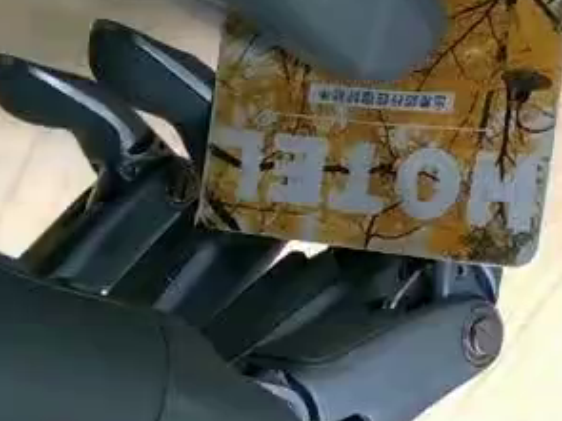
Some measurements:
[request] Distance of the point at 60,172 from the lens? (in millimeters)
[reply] ~191 mm
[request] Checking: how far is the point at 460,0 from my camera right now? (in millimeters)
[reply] ~113 mm
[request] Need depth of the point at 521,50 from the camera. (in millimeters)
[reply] ~112 mm
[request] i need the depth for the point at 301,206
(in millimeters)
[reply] ~127 mm
